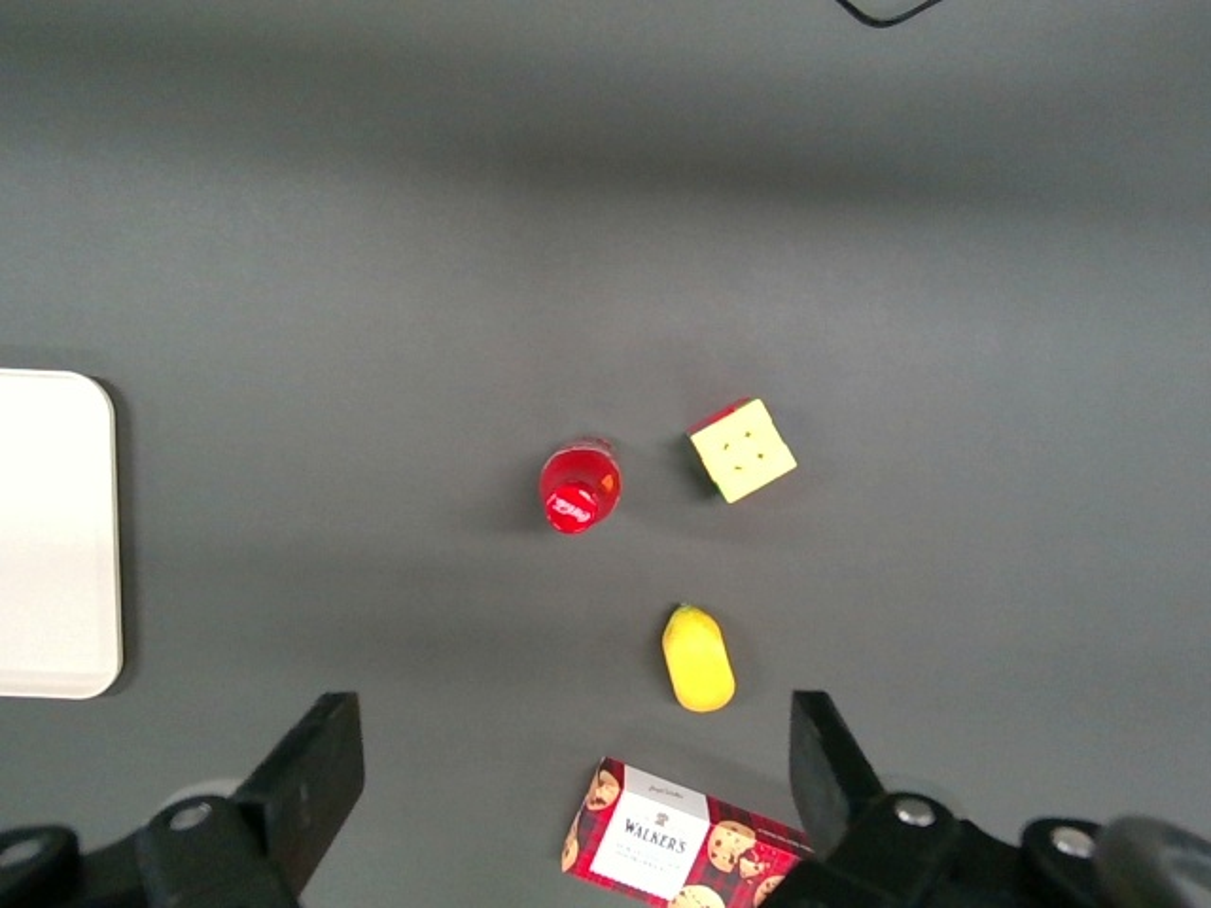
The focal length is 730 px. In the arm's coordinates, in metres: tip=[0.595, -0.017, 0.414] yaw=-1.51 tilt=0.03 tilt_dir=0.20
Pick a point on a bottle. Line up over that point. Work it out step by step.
Bottle: pixel (581, 477)
Where the gripper would land: (602, 504)
Gap right in the picture ≈ -0.012 m
Gap up in the picture ≈ 0.016 m
Picture right, in the arm's axes = (cos(yaw), sin(yaw)) = (cos(-1.51), sin(-1.51)) = (0.061, -0.998)
Picture up, in the arm's axes = (-sin(yaw), cos(yaw)) = (0.998, 0.061)
Move = gap right × picture right + gap up × picture up = -0.012 × (0.061, -0.998) + 0.016 × (0.998, 0.061) = (0.015, 0.013) m
Goal = tip + move = (0.595, -0.017) + (0.015, 0.013) = (0.610, -0.004) m
Length of the move = √(0.015² + 0.013²) = 0.01985 m
Lined up already (within 0.02 m)? 0.01985 < 0.02, so yes
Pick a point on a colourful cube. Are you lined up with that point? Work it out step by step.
Colourful cube: pixel (742, 449)
Where the gripper would land: (602, 504)
Gap right in the picture ≈ 0.097 m
Gap up in the picture ≈ 0.021 m
Picture right, in the arm's axes = (cos(yaw), sin(yaw)) = (cos(-1.51), sin(-1.51)) = (0.061, -0.998)
Picture up, in the arm's axes = (-sin(yaw), cos(yaw)) = (0.998, 0.061)
Move = gap right × picture right + gap up × picture up = 0.097 × (0.061, -0.998) + 0.021 × (0.998, 0.061) = (0.027, -0.096) m
Goal = tip + move = (0.595, -0.017) + (0.027, -0.096) = (0.622, -0.113) m
Length of the move = √(0.027² + (-0.096)²) = 0.100 m
Lined up (within 0.02 m)? 0.100 ≥ 0.02, so no
